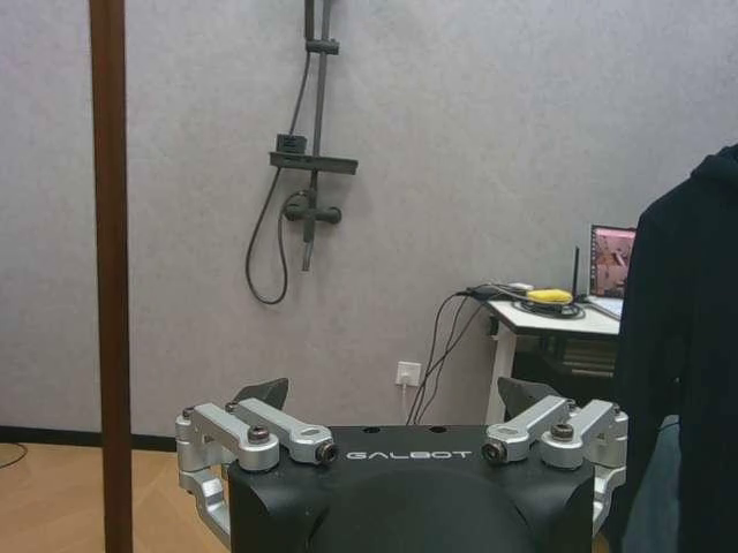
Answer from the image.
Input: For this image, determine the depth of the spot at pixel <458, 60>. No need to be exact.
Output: It's 149 cm away.
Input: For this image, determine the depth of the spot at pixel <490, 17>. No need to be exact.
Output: It's 146 cm away.
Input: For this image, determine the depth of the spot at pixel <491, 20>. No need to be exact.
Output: It's 147 cm away.
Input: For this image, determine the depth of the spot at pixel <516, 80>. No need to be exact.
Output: It's 150 cm away.
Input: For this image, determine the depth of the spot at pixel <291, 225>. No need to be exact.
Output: It's 156 cm away.
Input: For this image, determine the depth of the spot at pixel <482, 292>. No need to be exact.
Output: It's 138 cm away.
